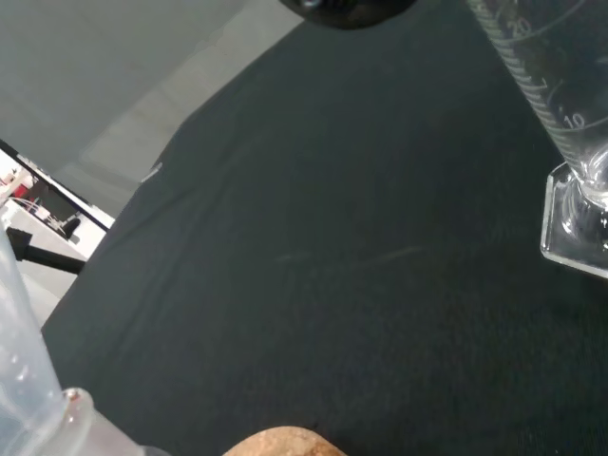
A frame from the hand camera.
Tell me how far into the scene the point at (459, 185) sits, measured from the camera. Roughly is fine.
about 0.26 meters
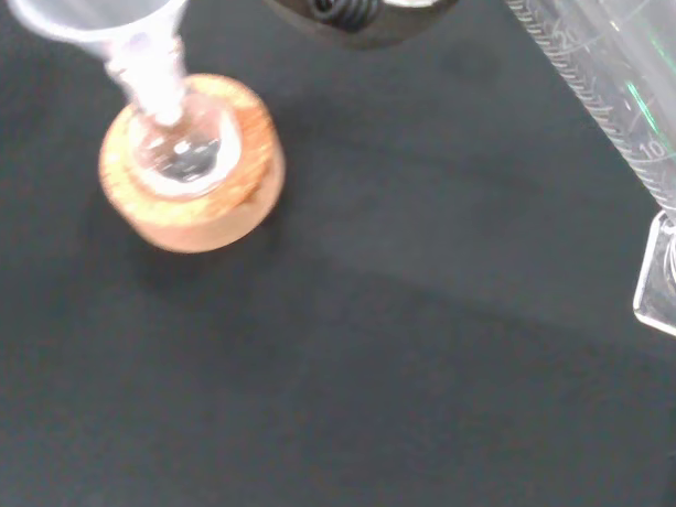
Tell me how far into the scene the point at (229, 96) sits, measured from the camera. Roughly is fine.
about 0.32 meters
